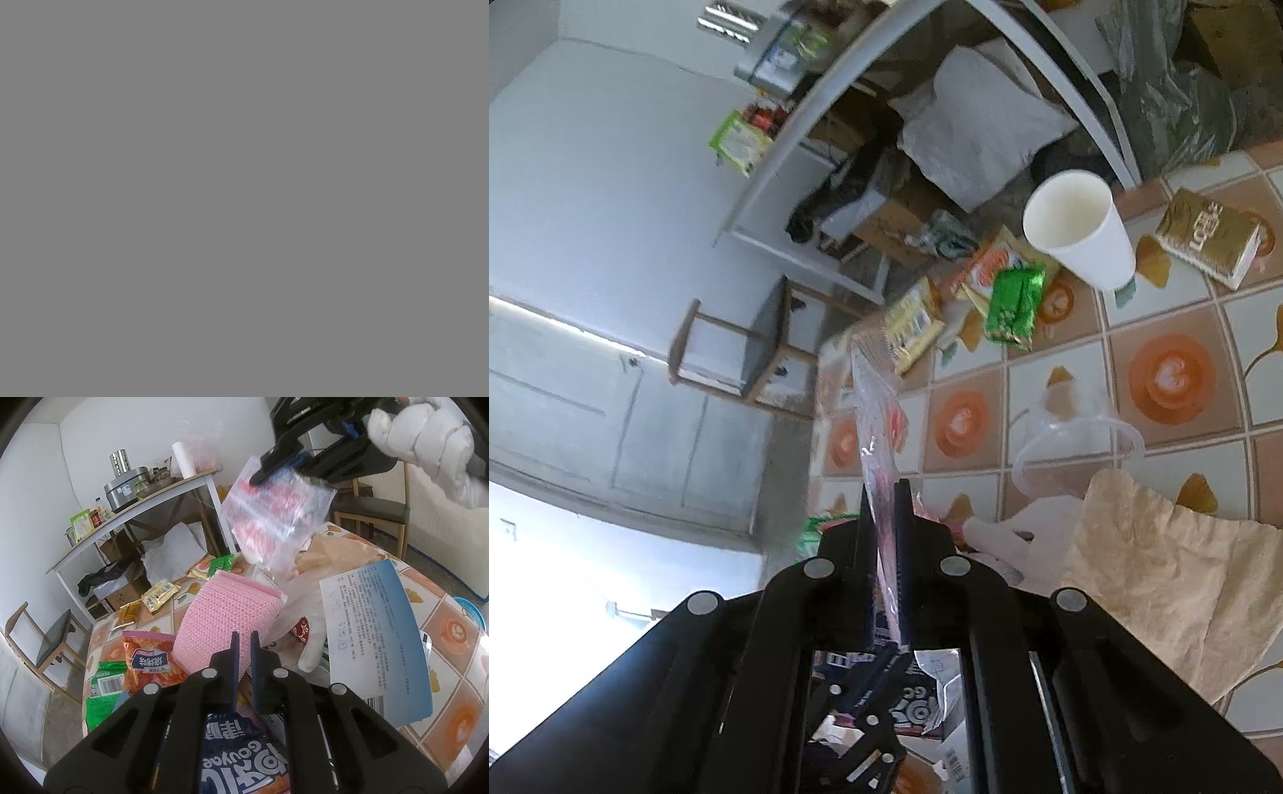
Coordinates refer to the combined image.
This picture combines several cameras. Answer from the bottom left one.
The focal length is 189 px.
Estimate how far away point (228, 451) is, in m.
1.596
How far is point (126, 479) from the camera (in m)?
0.690
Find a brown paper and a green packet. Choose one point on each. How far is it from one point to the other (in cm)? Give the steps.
Brown paper: at (339, 549), depth: about 14.9 cm
Green packet: at (221, 563), depth: about 38.2 cm
Offset across the image: about 13.4 cm
Depth offset = 38.2 - 14.9 = 23.3 cm
Straight-line distance = sqrt(offset across the image^2 + depth offset^2) = sqrt(13.4^2 + 23.3^2) = 26.9 cm
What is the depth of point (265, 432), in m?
1.519
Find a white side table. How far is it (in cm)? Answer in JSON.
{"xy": [127, 516], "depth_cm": 69.8}
